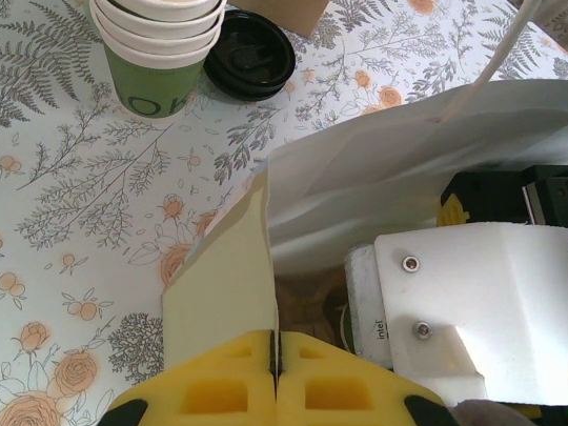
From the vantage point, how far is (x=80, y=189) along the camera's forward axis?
1.072 feet

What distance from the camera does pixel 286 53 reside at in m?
0.399

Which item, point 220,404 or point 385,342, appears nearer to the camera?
point 220,404

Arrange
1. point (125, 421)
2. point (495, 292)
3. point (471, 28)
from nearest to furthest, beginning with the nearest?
point (125, 421)
point (495, 292)
point (471, 28)

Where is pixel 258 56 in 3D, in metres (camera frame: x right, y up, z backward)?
(-0.026, 0.155, -0.401)

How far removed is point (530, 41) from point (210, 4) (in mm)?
543

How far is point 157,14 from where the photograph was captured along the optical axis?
0.229 meters

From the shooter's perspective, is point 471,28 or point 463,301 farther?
point 471,28

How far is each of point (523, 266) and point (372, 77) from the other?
0.382 m

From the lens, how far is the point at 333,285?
1.025 ft

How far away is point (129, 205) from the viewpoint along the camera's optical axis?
1.102 ft

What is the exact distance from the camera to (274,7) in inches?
16.77

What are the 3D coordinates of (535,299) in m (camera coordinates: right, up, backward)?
(0.077, -0.026, -0.128)

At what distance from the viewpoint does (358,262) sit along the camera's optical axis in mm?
138

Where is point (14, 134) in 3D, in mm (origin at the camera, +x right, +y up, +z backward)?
(-221, 65, -323)

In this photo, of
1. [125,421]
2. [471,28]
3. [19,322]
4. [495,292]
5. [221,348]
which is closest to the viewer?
[125,421]

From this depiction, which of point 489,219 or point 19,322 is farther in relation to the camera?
point 19,322

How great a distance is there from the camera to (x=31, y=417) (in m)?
0.271

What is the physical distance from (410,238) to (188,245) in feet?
0.789

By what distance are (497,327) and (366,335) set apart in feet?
0.127

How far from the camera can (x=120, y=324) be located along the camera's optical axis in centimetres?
30.6

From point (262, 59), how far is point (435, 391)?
13.93 inches

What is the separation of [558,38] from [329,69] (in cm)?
46.3
